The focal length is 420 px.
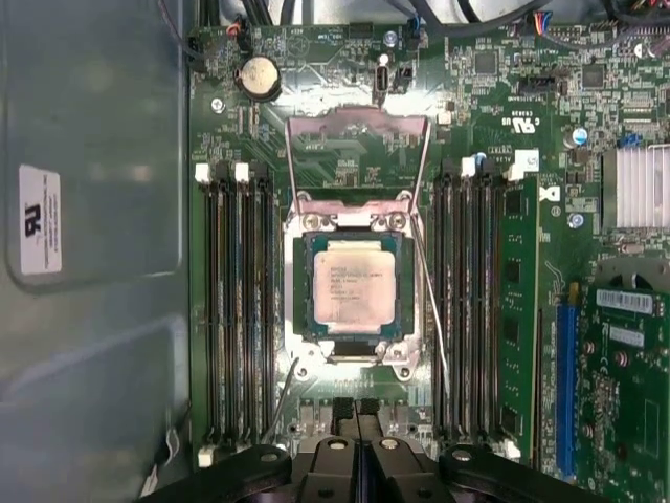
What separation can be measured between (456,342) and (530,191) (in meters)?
0.09

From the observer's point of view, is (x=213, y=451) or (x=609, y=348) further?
(x=213, y=451)

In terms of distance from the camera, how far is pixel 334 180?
22.7cm

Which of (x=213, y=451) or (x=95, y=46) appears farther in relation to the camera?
(x=213, y=451)

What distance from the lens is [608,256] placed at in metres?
0.22

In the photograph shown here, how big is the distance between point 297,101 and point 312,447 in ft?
0.58

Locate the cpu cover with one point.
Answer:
(356, 126)

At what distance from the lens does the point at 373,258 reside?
0.718 ft

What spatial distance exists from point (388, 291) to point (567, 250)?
10.1 cm

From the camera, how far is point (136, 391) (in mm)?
179

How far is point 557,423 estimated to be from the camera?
0.739ft

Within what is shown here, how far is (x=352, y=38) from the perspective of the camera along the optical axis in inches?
8.86

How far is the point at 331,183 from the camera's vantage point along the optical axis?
22.7 cm

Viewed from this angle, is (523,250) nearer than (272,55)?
Yes

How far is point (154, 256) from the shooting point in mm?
193

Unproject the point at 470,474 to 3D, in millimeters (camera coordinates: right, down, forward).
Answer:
(34, 53, 100)

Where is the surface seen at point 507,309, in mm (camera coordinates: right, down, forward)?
(90, 27, 213)

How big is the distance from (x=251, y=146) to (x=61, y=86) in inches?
4.23
